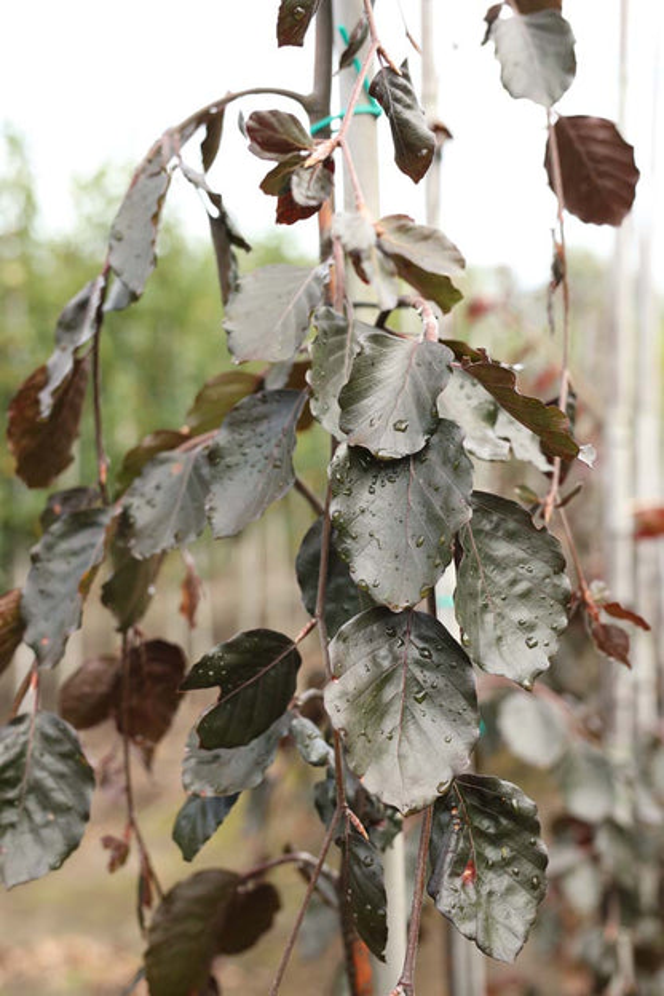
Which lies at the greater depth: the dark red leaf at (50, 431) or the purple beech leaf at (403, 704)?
The dark red leaf

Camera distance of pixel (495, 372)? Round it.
50 centimeters

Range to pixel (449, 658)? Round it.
50 centimeters

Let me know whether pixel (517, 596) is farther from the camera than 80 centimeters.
No

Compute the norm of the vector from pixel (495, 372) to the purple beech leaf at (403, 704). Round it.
12 centimeters

